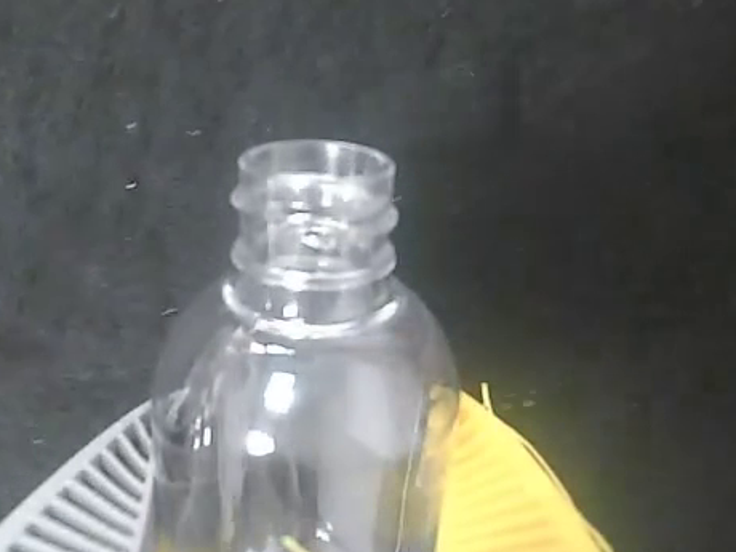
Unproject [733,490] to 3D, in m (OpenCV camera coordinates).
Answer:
(0.090, 0.053, 0.188)

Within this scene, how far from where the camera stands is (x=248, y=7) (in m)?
0.159

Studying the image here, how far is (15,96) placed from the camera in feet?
0.525

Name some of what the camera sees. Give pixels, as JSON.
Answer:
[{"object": "clear bottle", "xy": [301, 413]}]

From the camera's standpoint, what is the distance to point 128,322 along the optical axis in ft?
0.566

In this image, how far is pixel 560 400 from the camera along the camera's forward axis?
0.181 meters

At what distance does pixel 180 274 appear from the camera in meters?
0.170

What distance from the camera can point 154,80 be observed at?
0.528 feet

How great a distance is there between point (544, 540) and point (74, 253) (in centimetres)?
12.4

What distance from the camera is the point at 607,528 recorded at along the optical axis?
0.619 ft

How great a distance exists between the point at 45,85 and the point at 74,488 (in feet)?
0.332

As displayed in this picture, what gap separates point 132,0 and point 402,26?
0.193ft

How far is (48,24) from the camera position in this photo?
15.7cm

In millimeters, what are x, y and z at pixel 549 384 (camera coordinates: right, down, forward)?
(44, 26, 180)

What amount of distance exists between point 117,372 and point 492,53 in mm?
114
